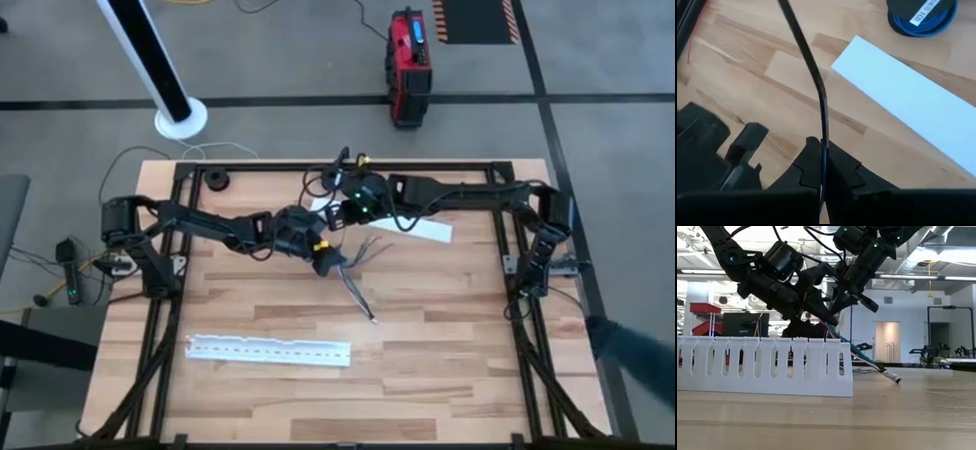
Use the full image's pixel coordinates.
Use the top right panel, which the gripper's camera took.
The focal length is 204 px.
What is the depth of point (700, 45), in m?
0.40
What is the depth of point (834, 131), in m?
0.25
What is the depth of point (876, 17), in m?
0.26
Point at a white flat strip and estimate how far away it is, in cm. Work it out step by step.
Location: (916, 113)
Opposite edges: (914, 131), (944, 88)
Size in the image = √((944 − 914)² + (131 − 88)²) = 52 px
Real size ≈ 5.3 cm
Depth = focal length × real size / size in the image = 204 × 5.3 / 52 = 20.8 cm
